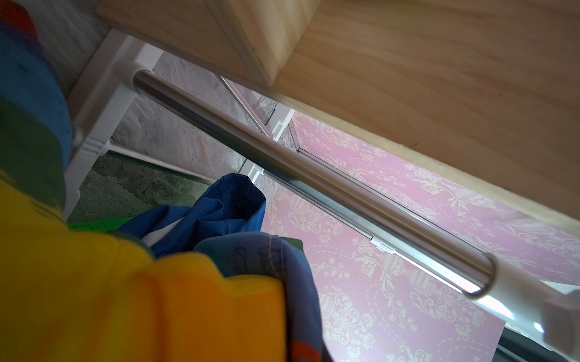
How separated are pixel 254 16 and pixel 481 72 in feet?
0.34

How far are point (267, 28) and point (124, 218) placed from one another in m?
0.35

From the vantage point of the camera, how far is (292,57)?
120mm

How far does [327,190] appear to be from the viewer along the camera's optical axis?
13.6cm

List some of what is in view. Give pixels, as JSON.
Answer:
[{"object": "blue garment", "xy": [226, 204]}]

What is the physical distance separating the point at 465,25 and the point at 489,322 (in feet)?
3.42

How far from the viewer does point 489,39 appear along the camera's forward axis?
9.4cm

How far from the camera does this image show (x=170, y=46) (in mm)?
155

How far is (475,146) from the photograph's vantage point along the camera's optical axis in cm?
8.7

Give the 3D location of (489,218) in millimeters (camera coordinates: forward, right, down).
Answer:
(553, 550, 105)

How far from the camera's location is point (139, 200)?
0.33 m

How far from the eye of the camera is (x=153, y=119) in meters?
0.29

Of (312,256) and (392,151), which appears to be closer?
(392,151)

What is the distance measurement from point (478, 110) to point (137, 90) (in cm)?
26.8

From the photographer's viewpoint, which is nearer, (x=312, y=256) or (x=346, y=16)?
(x=346, y=16)

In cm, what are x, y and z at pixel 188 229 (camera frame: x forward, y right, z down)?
(25.6, -12.6, 6.0)

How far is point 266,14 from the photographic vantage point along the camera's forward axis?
9.5 centimetres

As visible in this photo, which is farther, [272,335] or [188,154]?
[188,154]
